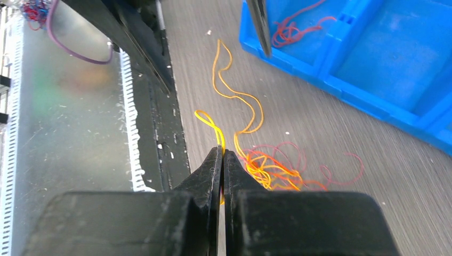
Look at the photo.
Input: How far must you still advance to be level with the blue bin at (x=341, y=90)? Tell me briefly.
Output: The approach depth from the fingertips to the blue bin at (x=341, y=90) is about 17.7 cm.
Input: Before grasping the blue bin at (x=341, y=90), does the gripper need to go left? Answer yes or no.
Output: no
